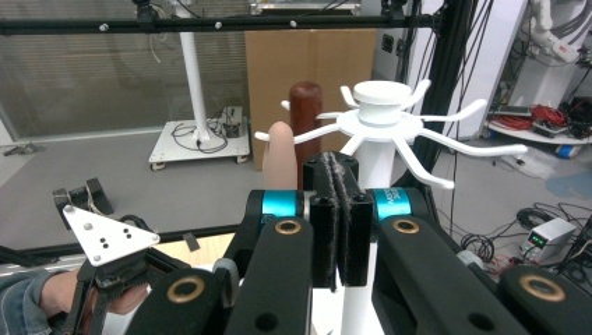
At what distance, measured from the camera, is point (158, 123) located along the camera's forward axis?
2576mm

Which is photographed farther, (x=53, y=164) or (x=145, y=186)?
(x=53, y=164)

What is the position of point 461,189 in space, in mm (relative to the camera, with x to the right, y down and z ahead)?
(1052, 142, 1924)

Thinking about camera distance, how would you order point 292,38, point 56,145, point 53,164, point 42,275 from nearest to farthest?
point 42,275
point 292,38
point 53,164
point 56,145

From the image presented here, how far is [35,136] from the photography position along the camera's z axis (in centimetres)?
239.8

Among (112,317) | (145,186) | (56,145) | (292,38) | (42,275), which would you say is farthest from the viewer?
(56,145)

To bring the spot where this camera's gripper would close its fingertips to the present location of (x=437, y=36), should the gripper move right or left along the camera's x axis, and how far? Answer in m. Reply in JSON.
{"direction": "right", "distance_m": 0.519}

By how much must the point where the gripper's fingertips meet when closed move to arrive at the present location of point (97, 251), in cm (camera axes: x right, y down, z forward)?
(-20.2, 7.6, 18.0)

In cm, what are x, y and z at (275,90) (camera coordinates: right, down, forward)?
(-12.0, -45.4, 179.5)

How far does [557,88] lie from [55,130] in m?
3.987

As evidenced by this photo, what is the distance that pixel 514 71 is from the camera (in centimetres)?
247.5

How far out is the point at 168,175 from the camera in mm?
2007

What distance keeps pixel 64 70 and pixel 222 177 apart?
148.2 centimetres

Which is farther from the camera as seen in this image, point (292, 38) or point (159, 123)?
point (159, 123)

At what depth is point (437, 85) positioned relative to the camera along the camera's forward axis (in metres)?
1.217

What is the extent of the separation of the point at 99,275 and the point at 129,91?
247.2 cm

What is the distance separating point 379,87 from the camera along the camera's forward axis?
0.142m

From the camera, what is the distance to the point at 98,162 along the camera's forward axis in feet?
7.042

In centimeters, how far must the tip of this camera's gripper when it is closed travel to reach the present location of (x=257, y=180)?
185.6

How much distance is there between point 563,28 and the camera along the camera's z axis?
2073 millimetres

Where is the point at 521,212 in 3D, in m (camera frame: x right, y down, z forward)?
(1.277, 0.261, 1.706)

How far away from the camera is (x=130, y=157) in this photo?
86.99 inches

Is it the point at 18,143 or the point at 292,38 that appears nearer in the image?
the point at 292,38

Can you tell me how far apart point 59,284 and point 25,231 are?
165.9cm

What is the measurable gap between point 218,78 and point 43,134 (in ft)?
4.817

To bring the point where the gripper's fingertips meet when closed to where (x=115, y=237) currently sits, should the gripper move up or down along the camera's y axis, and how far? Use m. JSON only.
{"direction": "down", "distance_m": 0.065}

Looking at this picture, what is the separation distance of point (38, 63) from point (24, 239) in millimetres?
1371
